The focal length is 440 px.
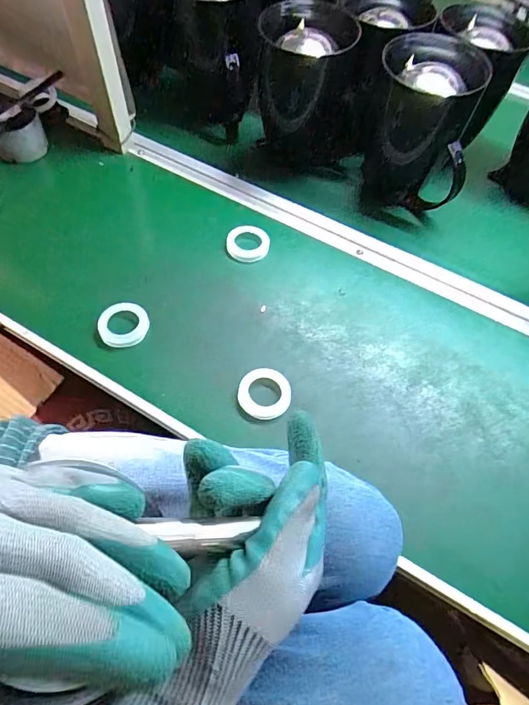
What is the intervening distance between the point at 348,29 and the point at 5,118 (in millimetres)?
502

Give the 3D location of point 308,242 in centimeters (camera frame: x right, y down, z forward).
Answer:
(6.2, -15.6, 62.3)

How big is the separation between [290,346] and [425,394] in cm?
16.7

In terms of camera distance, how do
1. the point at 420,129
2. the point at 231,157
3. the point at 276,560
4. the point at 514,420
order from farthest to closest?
the point at 231,157
the point at 420,129
the point at 514,420
the point at 276,560

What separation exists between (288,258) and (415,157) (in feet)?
0.767

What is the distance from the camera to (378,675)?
252 millimetres

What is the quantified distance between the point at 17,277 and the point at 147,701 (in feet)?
2.034

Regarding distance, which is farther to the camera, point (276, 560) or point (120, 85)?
point (120, 85)

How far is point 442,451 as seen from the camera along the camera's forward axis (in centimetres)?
48.1

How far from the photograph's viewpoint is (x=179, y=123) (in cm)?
82.6

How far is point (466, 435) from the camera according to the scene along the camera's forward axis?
491 millimetres

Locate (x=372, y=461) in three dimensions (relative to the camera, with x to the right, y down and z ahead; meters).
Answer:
(0.115, 0.115, 0.471)

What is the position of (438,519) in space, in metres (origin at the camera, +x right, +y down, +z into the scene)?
(0.178, 0.170, 0.453)

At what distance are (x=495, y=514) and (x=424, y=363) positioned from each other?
0.584ft

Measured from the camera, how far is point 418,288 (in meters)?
0.601

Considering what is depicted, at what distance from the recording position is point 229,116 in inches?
29.47

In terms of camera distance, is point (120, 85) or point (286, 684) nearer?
point (286, 684)

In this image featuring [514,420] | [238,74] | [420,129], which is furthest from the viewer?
[238,74]

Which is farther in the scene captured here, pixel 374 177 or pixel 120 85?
pixel 374 177

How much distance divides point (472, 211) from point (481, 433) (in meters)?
0.368

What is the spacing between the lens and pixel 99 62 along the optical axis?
568 mm

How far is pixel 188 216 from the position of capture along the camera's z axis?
648mm

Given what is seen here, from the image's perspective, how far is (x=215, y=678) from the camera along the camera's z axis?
0.206 metres
